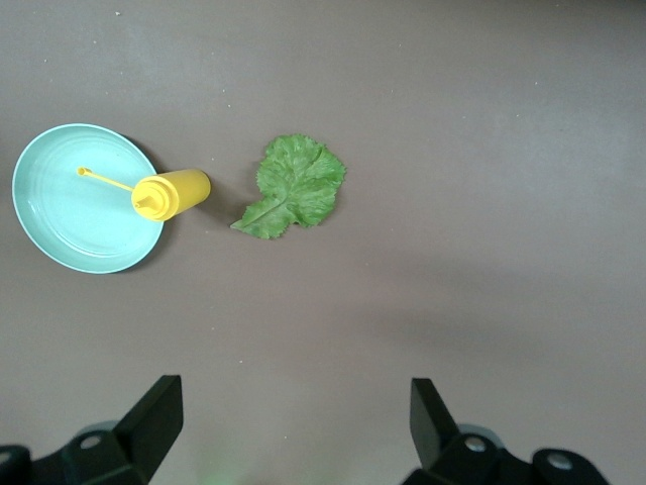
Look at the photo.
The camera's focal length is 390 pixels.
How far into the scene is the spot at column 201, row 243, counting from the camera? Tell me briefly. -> The camera is 55.4cm from the spot at column 201, row 243.
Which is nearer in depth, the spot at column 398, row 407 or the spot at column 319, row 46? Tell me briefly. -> The spot at column 319, row 46.
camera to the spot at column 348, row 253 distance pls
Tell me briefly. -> The depth is 56.1cm.
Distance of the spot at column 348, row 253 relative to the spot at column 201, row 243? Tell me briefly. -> Roughly 21.0cm.
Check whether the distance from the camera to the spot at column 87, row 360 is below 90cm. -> Yes.
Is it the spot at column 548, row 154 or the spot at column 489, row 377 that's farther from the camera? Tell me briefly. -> The spot at column 489, row 377 is farther.
